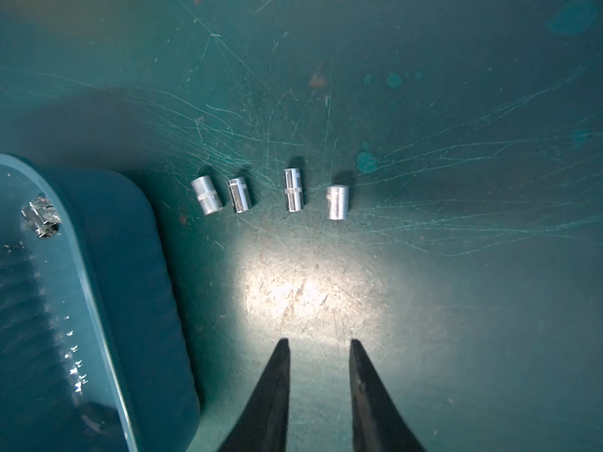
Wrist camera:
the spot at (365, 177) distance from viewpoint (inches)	6.0
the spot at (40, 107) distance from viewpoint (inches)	8.3
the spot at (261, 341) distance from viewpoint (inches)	7.6
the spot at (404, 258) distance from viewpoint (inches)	6.1
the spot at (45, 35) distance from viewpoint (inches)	7.7
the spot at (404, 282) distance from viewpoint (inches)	6.2
